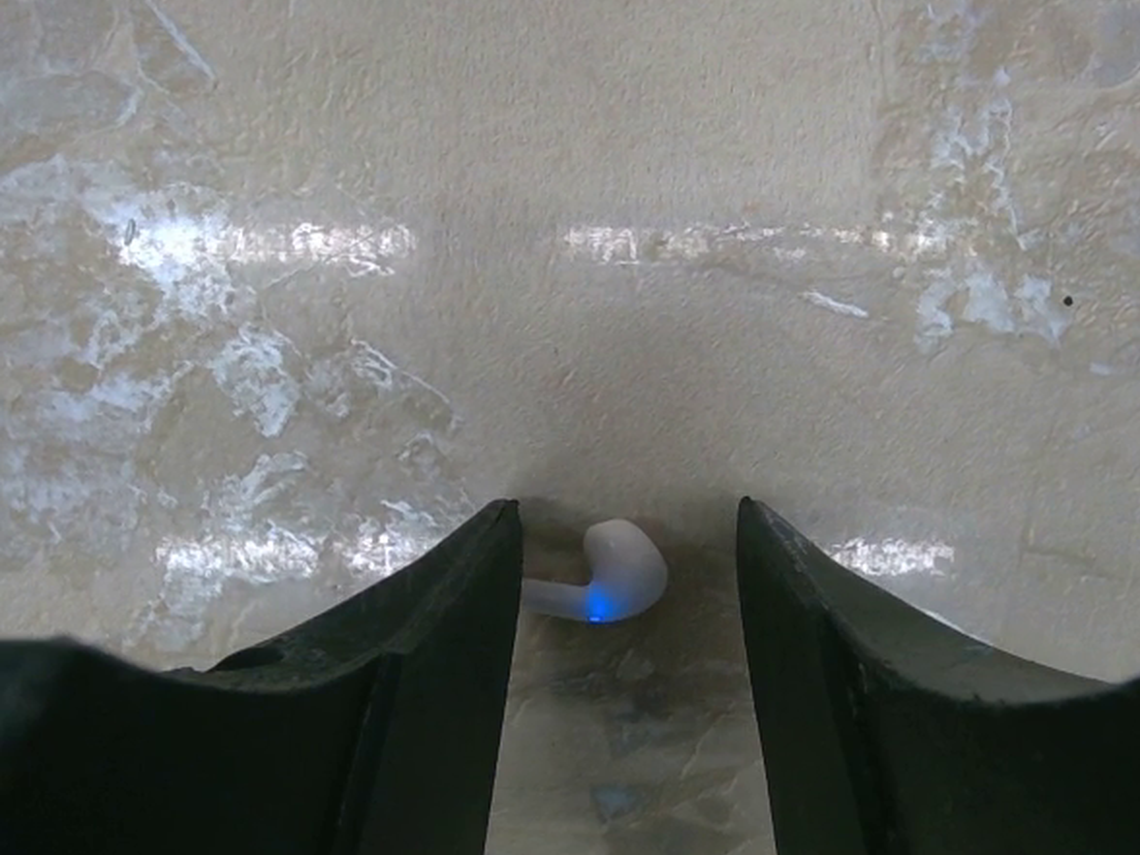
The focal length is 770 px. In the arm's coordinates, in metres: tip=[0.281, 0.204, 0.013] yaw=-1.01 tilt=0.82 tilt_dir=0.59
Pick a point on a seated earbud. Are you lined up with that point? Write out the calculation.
Seated earbud: pixel (627, 584)
Spot straight below the gripper: (629, 515)
Offset right in the picture ≈ 0.000 m
Offset up in the picture ≈ -0.013 m
Picture right, in the arm's axes = (cos(yaw), sin(yaw)) = (cos(-1.01), sin(-1.01)) = (0.532, -0.847)
Picture up, in the arm's axes = (-sin(yaw), cos(yaw)) = (0.847, 0.532)
Move = offset right × picture right + offset up × picture up = 0.000 × (0.532, -0.847) + (-0.013) × (0.847, 0.532) = (-0.011, -0.007) m
Goal = tip + move = (0.281, 0.204) + (-0.011, -0.007) = (0.270, 0.197) m
Distance to move = √((-0.011)² + (-0.007)²) = 0.013 m
Lined up (within 0.02 m)? 0.013 < 0.02, so yes
